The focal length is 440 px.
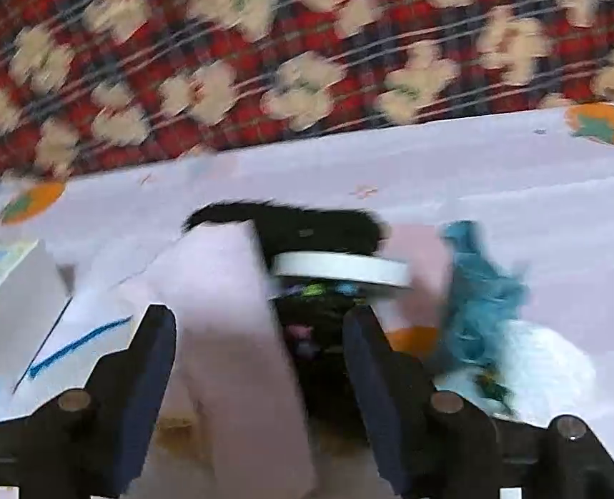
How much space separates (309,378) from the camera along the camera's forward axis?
169 millimetres

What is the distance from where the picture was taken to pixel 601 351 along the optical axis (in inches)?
6.66

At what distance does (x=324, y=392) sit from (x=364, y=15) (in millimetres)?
301

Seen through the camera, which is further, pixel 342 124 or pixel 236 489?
pixel 342 124

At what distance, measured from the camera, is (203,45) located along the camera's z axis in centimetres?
34.7

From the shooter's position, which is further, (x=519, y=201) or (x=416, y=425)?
(x=519, y=201)

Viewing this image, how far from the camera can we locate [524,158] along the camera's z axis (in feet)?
1.037

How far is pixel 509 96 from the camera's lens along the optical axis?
0.374 meters

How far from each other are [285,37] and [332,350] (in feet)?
0.929

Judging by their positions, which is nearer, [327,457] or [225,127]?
[327,457]

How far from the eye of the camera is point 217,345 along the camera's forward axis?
15.2 centimetres

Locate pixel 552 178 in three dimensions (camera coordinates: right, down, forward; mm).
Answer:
(184, -47, 287)

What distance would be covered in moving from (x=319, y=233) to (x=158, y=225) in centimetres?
19.4

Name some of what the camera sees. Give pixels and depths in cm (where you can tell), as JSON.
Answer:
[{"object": "pale pink foam block", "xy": [238, 354], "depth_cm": 15.0}, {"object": "white ring", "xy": [338, 269]}, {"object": "white ball", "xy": [547, 364], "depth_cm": 13.8}]

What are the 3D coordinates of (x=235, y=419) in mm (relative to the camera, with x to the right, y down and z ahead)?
(-22, 57, 137)

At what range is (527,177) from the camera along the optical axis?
29.4cm

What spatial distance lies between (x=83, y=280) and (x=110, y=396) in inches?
9.55

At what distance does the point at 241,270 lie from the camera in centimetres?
16.5
